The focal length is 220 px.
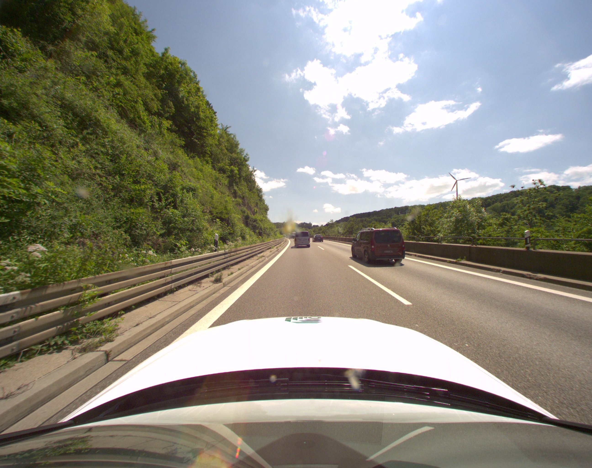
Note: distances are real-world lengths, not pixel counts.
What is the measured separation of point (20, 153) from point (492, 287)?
11.0 metres

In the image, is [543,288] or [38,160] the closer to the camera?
[38,160]

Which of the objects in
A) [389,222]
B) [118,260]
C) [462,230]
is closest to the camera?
[118,260]

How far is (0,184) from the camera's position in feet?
11.8

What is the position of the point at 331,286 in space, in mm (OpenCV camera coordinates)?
(927, 1542, 6482)

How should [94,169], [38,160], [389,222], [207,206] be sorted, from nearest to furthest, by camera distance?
[38,160], [94,169], [207,206], [389,222]

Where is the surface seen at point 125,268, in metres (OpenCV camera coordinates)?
(-3.21, 0.65, 4.07)

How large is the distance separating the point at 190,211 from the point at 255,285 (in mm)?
6210

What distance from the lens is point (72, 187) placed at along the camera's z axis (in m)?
5.36

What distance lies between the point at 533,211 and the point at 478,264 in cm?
1744

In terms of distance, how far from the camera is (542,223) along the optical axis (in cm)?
1985

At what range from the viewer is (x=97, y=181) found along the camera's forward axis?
7.17 meters

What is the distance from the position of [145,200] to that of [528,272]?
13816 millimetres

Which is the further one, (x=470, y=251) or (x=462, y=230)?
(x=462, y=230)

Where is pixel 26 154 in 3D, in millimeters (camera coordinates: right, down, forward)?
(-5309, -1493, 4299)

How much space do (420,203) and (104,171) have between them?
2981 centimetres

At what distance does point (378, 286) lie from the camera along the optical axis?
638cm

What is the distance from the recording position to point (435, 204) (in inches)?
1034

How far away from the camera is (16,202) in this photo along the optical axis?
3900 mm

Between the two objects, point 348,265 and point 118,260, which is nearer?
point 118,260

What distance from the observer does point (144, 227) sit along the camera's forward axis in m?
8.04

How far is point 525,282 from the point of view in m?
6.46

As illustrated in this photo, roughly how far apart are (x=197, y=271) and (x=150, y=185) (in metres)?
5.80
